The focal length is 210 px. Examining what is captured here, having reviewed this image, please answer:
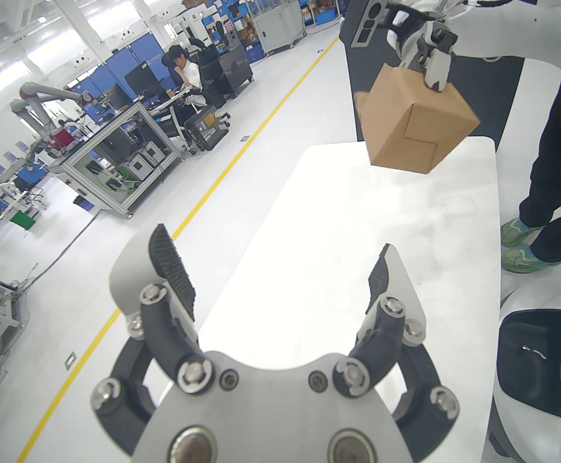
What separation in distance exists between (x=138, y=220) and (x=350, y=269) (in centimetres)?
280.1

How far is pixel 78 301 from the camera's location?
81.93 inches

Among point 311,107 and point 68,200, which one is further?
point 68,200

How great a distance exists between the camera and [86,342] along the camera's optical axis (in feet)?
5.552

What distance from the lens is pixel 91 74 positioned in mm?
5473

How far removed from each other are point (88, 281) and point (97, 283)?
0.668ft

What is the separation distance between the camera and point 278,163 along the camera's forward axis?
6.877ft

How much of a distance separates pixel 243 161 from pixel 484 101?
79.56 inches

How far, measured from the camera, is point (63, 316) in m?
2.045

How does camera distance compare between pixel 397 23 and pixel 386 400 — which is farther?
pixel 386 400

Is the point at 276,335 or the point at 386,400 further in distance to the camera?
the point at 276,335

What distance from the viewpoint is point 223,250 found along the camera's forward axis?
1.686m

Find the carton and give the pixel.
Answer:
(411, 123)

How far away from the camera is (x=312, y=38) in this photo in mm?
4611

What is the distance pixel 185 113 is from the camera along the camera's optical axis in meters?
2.860

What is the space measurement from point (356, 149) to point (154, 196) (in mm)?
2799

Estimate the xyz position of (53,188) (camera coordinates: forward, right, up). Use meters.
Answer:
(5.998, -6.775, 1.402)

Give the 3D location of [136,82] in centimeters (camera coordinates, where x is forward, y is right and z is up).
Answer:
(247.2, -171.7, 188.4)
